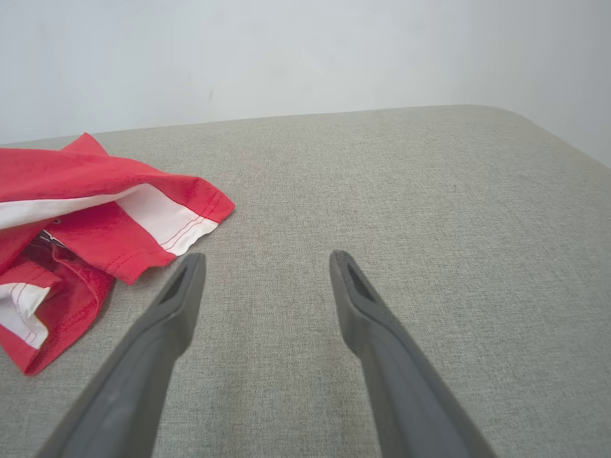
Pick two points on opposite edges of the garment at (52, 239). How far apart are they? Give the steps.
Real span ≈ 13.4 cm
Opposite edges: (52, 151), (52, 360)
Span in pixels = 360 - 151 = 209 px
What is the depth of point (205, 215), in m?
0.238
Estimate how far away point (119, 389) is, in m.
0.062
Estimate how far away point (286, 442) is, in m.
0.147
